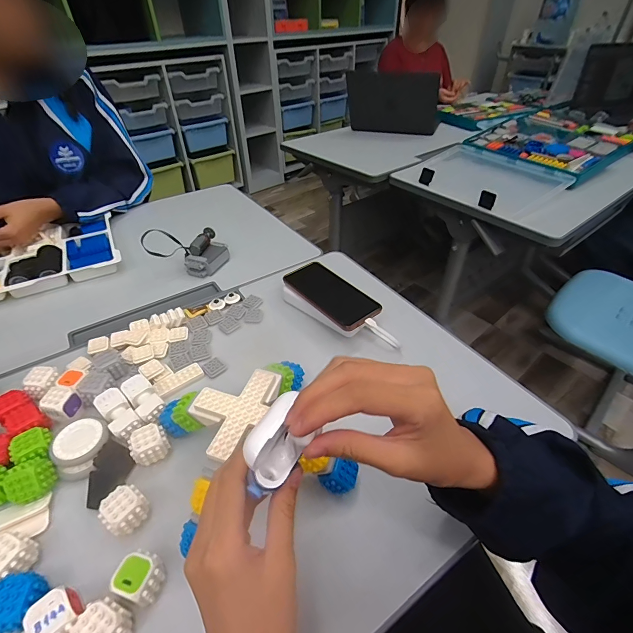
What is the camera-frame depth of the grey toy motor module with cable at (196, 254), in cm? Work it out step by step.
Edges: (143, 249), (228, 247)
Actual span parallel to the image plane ≈ 16.0 cm
Apparent span = √((228 - 143)² + (249 - 247)²) = 85 px
Focal length ≈ 360 px
Depth = focal length · actual span / apparent span = 360 · 16.0 / 85 = 67.8 cm
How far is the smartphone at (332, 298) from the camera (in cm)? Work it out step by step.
Edges: (285, 274), (362, 326)
Actual span parallel to the image plane ≈ 14.8 cm
Apparent span = √((362 - 285)² + (326 - 274)²) = 93 px
Depth = focal length · actual span / apparent span = 360 · 14.8 / 93 = 57.3 cm
